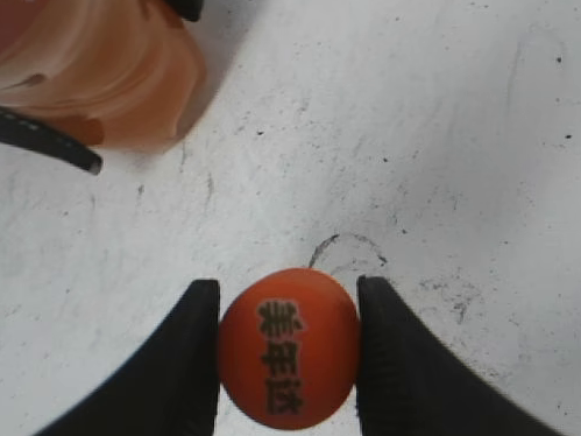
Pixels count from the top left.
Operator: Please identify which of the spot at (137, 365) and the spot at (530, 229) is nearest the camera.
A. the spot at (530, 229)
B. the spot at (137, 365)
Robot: B
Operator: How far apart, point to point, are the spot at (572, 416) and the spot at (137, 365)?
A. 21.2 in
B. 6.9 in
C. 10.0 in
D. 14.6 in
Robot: B
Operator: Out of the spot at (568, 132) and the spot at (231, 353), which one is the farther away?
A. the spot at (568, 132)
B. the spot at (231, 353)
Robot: A
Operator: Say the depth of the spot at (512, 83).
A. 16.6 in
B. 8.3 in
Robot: B
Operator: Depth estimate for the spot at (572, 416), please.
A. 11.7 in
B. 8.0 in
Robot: B
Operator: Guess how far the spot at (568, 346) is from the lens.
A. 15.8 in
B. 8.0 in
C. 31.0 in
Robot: B
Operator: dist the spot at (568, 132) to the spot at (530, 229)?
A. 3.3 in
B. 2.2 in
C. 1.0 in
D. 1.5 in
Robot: D
